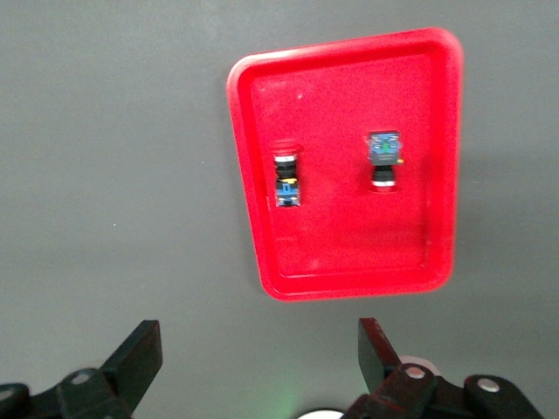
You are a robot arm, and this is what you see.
**Need to know the nearer one: the surface at <373, 168> or the surface at <538, 376>.**
the surface at <373, 168>

**Okay, the surface at <334, 333> versus the surface at <372, 155>: which one's closer to the camera?**
the surface at <372, 155>

**What distance separates the surface at <453, 371> from the camera?**
554 millimetres

**Where along the depth axis is the surface at <160, 119>, counting from the camera?**
439 millimetres

**Please tell me the depth of the surface at <15, 151> as seen from the camera.**
468 millimetres

